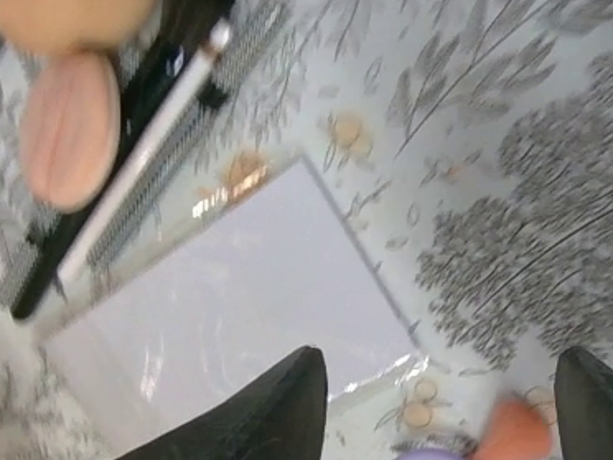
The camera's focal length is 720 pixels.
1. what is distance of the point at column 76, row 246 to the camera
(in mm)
about 311 mm
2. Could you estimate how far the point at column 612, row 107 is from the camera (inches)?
about 8.3 in
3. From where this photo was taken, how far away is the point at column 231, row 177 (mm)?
about 276 mm
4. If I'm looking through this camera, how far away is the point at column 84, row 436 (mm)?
about 335 mm
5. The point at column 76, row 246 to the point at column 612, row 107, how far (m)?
about 0.216 m
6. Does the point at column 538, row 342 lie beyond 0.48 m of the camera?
no
